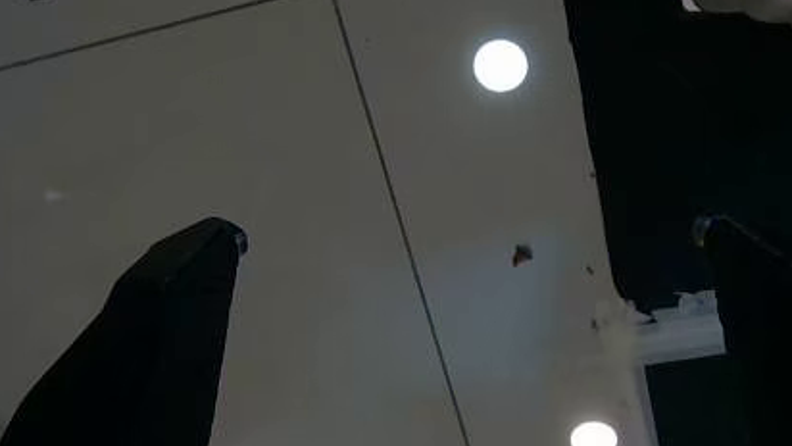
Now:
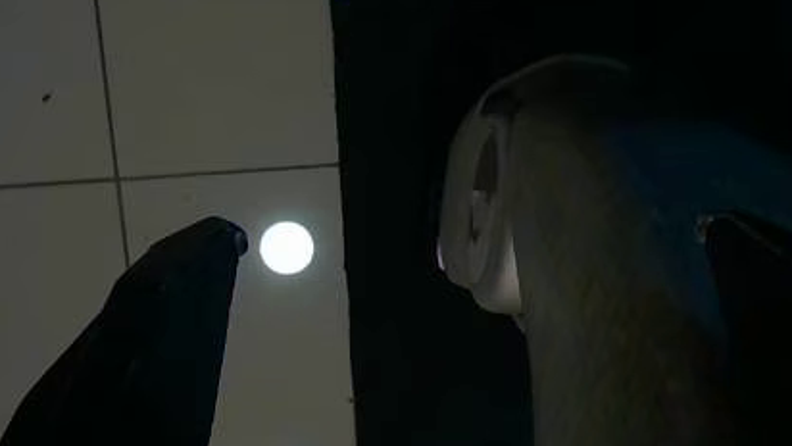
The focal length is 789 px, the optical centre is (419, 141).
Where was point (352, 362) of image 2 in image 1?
[588, 137]
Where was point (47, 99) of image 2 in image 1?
out of view
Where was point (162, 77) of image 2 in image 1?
out of view
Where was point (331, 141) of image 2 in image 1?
out of view
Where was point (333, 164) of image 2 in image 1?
out of view
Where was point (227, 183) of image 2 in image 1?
out of view
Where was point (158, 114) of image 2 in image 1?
out of view
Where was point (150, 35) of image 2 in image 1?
out of view
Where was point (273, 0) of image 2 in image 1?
out of view
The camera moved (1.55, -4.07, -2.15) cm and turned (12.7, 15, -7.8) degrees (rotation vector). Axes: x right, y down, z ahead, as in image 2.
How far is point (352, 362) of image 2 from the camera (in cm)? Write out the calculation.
Match in image 1: (588, 137)
Lens distortion: small
With the camera's turn undone = (588, 137) rotated by (-12.7, -15, 7.8) degrees = (367, 322)
Disparity in y = 322 - 362 = -40 px
Pixels from centre = 322 - 141 = 181 px
Depth = (focal length * move down - pixels from centre * move ahead) / disparity = (789 * (-4.07) - 181 * (-2.15)) / (-40) = (-3211.23 - (-389.15)) / (-40) = -2822.08 / (-40) = 70.6 cm
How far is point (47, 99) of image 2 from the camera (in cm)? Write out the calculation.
Match in image 1: out of view, so can't triangulate
Depth ≈ 67.3 cm
